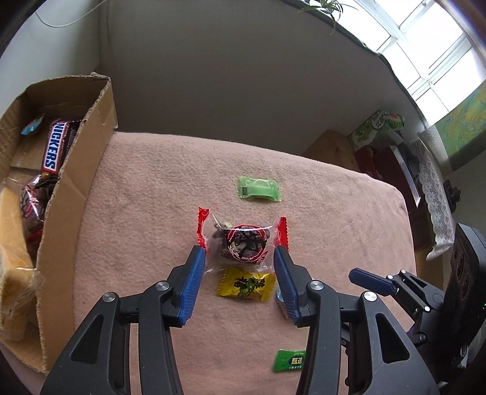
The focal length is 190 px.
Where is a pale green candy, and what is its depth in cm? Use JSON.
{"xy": [258, 188], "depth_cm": 19.4}
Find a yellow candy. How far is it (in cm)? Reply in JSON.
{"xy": [246, 286], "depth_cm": 15.0}
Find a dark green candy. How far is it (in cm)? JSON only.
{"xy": [289, 359], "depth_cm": 13.4}
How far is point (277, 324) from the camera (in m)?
0.15
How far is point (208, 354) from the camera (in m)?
0.12
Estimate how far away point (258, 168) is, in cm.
20.9
